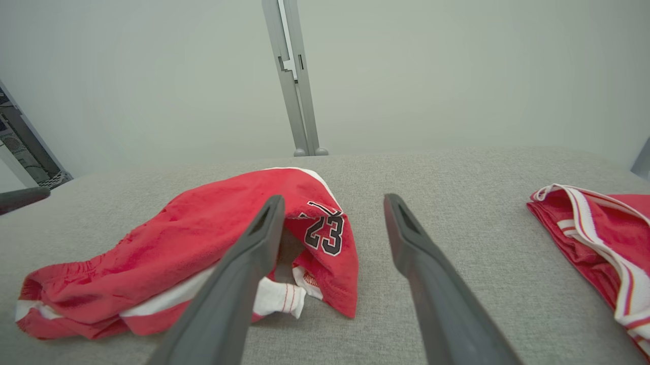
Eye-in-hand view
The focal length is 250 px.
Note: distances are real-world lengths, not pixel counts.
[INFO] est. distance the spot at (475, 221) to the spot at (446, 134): 19.5 inches
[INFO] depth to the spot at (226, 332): 2.3 inches
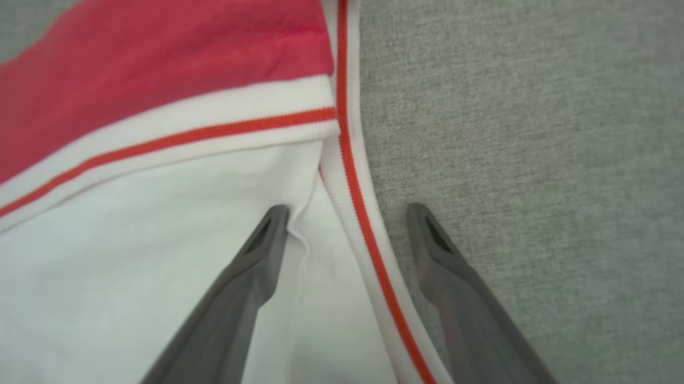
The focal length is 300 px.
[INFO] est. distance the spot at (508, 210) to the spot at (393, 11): 3.0 inches
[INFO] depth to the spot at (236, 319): 2.7 inches
